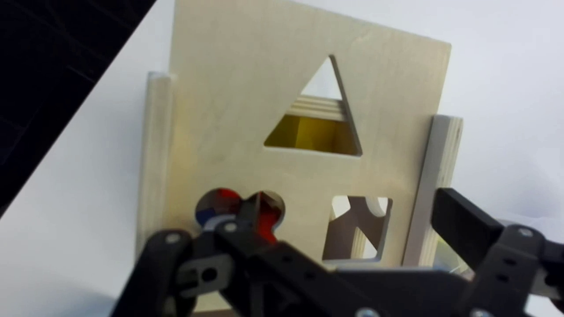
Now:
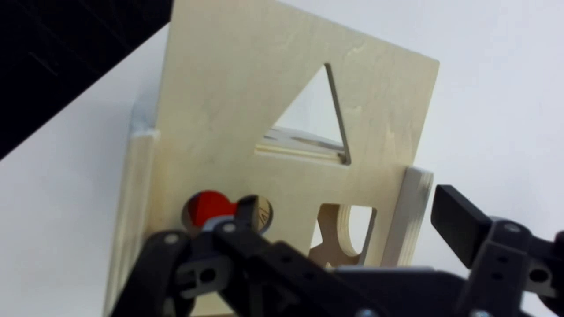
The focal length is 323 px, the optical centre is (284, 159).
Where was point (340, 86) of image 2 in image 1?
moved
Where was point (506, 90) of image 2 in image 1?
out of view
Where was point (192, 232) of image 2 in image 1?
moved
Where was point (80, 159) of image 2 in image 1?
[137, 109]
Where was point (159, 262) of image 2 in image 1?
on the gripper
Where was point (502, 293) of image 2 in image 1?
on the gripper
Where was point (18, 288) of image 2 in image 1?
[111, 237]
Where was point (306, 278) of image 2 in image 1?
on the gripper
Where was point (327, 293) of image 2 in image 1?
on the gripper
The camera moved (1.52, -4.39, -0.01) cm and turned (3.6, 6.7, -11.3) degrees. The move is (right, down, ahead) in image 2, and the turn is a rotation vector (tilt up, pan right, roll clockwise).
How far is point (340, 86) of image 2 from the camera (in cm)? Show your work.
In image 1: it moved, so can't triangulate
Depth: about 14.6 cm
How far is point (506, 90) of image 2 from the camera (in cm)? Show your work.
In image 1: out of view, so can't triangulate
Depth: about 39.2 cm
